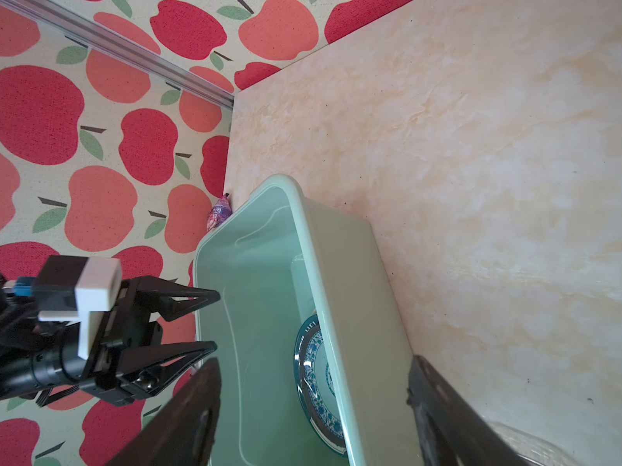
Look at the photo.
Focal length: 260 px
The surface at column 102, row 173 has a depth from the camera of 62 centimetres.
The surface at column 451, row 49 has a depth from the camera of 36 centimetres.
The surface at column 151, row 187 has a depth from the camera of 70 centimetres.
The surface at column 419, row 116 has a depth from the camera of 39 centimetres.
The surface at column 98, row 151 has a depth from the camera of 61 centimetres.
The surface at column 111, row 117 has a depth from the camera of 62 centimetres.
distance from the surface at column 419, row 116 to the surface at column 102, row 173 is roughly 70 centimetres
